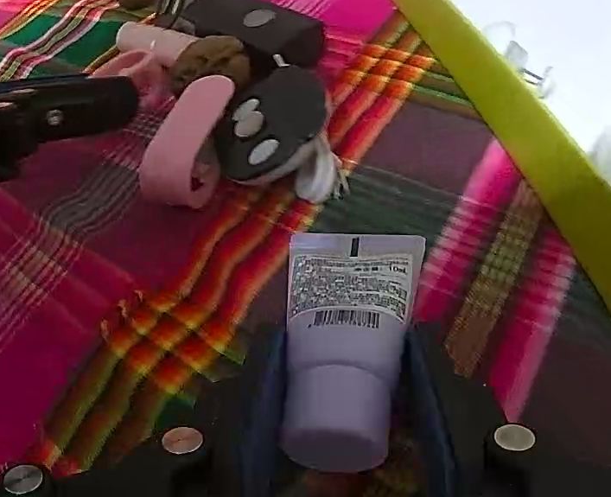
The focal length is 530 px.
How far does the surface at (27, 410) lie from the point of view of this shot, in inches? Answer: 5.4 inches
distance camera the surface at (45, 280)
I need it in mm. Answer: 165 millimeters
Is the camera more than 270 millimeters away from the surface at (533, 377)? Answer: No
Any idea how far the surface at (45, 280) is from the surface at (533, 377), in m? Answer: 0.151 meters
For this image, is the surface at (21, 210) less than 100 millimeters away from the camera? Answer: No
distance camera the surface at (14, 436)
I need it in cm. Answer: 13.2 centimeters
